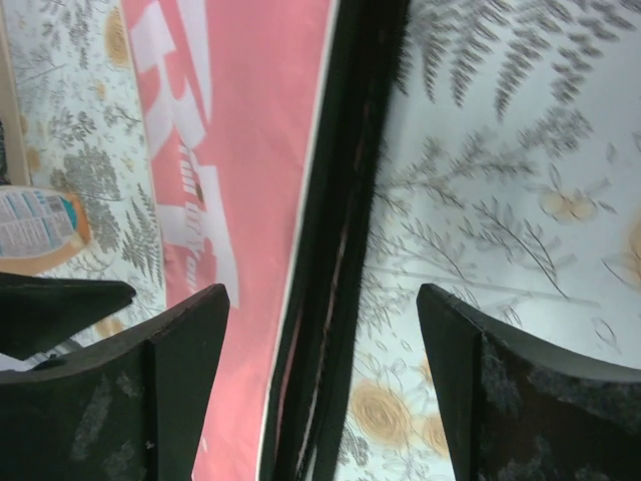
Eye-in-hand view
Query: How far is point (74,117) from point (497,385) in cm?
Result: 42.1 centimeters
Query: I'd like the distance from the camera to point (46,135). [cm]
Result: 41.2 centimeters
Query: How far back from the lens is point (479,369) in cm?
Result: 9.1 centimeters
Query: What is the distance between the camera and point (283,321) in cm?
Result: 20.7 centimeters
Query: Estimate how far from the lens point (74,117) is. [cm]
Result: 36.6 centimeters
Query: Taking depth into account, what's the distance between point (276,145) and point (479,369) in cm?
Result: 13.7 centimeters
Query: Can you tell if point (363,127) is closer to the camera than point (497,385)?
Result: no
Query: Camera-to-point (276,145) range in cm?
Result: 18.8 centimeters
